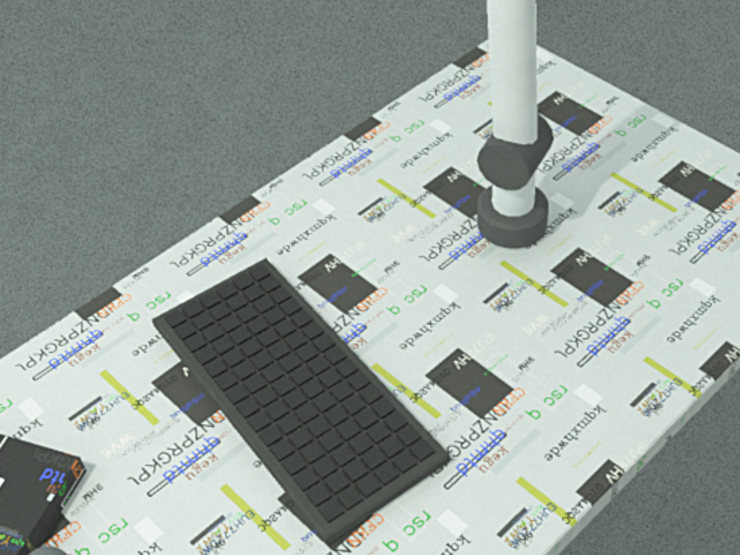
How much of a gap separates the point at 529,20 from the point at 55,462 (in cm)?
55.7

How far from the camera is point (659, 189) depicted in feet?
3.89

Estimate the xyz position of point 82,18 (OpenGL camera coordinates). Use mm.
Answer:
(-642, 582, -2540)

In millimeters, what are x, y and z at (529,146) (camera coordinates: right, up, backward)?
(152, 125, -1055)

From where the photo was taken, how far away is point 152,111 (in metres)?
2.31

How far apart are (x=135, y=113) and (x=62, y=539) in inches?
58.13

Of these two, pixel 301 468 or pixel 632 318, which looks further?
pixel 632 318

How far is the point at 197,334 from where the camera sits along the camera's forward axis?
3.505ft

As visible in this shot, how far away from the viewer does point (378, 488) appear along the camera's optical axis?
0.94 m

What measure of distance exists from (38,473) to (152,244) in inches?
43.70

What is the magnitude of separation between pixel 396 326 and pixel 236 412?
0.586 ft

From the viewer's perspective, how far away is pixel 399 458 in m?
0.96

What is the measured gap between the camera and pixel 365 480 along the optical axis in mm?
949

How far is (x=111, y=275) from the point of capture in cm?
200.3

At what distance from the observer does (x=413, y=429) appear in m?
0.98
